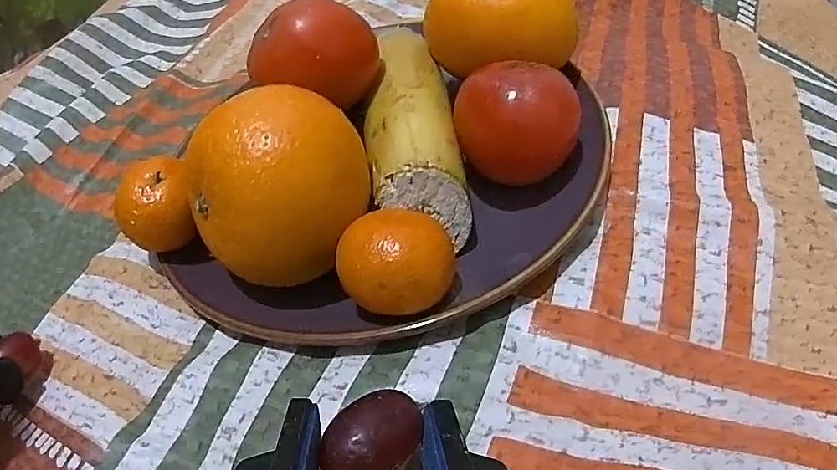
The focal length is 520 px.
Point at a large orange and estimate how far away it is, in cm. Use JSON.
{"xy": [279, 174], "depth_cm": 14.4}
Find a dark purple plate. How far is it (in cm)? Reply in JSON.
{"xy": [521, 227], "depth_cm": 16.7}
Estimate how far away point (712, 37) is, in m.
0.254
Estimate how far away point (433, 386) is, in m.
0.146
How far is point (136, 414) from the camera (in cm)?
16.1
